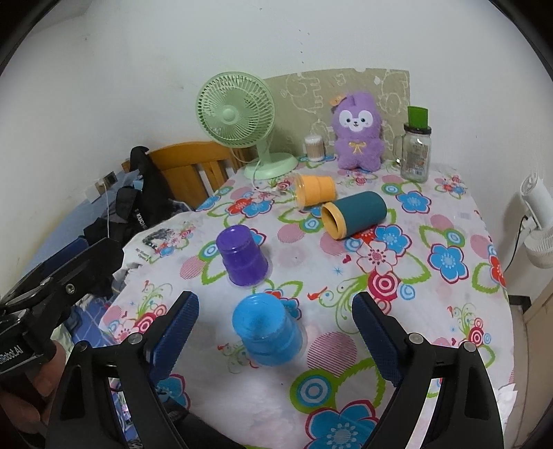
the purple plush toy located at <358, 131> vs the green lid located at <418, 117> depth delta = 13 centimeters
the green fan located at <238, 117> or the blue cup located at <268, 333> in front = The blue cup
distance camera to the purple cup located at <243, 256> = 29 centimeters
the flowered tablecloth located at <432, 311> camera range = 21 centimeters
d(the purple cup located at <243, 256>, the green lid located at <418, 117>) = 47 centimeters
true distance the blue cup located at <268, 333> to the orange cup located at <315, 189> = 30 centimeters
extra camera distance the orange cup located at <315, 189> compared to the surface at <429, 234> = 10 centimeters
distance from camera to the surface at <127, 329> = 29 centimeters
